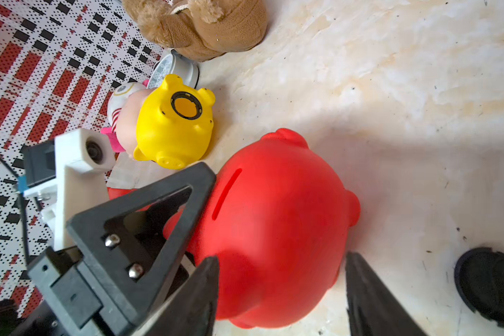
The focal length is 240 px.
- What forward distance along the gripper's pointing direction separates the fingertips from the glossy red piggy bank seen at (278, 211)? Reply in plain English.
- Counting only the direction the gripper points, the glossy red piggy bank seen at (278, 211) is ahead of the jaw tips by 3.3 centimetres.
